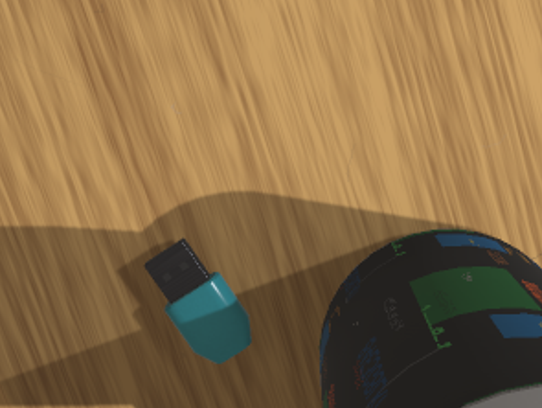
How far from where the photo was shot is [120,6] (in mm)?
246

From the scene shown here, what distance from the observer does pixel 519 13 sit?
0.799 ft

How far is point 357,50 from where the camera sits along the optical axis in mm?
246

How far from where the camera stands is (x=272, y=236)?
0.255 metres

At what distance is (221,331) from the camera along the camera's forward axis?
249 millimetres

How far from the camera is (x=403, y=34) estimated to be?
0.805 feet
